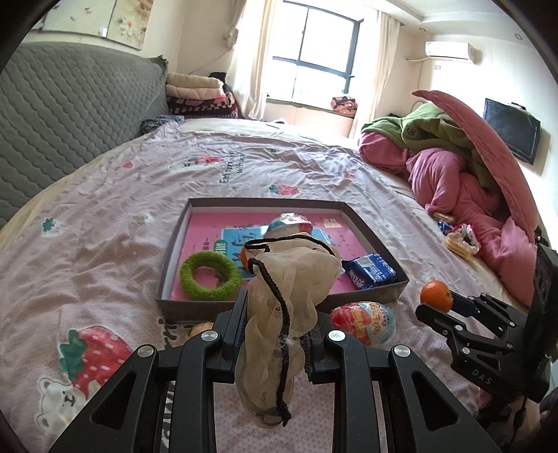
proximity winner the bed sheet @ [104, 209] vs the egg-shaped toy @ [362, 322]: the egg-shaped toy
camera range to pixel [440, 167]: 53.7cm
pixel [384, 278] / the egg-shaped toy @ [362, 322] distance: 9.7cm
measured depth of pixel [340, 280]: 27.7cm
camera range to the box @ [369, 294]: 23.2cm
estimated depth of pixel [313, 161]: 71.3cm
